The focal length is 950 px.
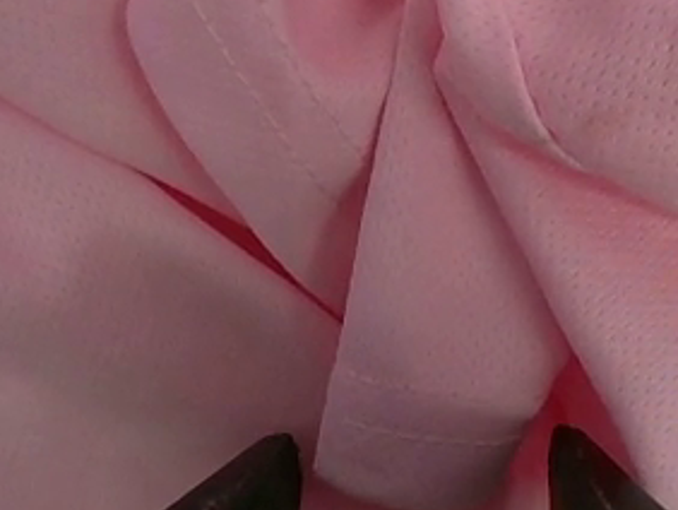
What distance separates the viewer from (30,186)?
0.456ft

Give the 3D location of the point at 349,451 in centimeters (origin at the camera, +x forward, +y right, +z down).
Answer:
(13.9, 0.2, 2.9)

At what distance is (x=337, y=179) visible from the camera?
0.13 metres

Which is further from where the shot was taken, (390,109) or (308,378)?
(308,378)

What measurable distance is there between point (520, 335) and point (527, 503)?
0.131ft

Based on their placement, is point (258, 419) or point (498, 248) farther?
point (258, 419)

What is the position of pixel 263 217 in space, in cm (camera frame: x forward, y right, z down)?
(13.6, -1.0, -0.5)

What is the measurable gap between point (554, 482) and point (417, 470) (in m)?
0.02

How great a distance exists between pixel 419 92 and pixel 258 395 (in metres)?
0.06

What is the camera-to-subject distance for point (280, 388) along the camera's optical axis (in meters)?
0.15

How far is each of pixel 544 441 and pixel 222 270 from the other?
0.06m

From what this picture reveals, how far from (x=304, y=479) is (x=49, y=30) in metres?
0.08

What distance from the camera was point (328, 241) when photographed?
5.38 inches

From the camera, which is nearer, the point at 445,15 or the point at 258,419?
the point at 445,15

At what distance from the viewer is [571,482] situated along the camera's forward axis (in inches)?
4.84

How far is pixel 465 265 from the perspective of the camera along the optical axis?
127mm

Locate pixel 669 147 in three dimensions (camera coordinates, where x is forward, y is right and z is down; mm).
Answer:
(107, 38, -12)

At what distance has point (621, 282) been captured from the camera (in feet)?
0.39

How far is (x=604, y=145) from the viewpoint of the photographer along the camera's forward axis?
10.9cm

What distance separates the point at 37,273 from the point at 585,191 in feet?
0.25

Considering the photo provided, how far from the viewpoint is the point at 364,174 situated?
5.10 inches
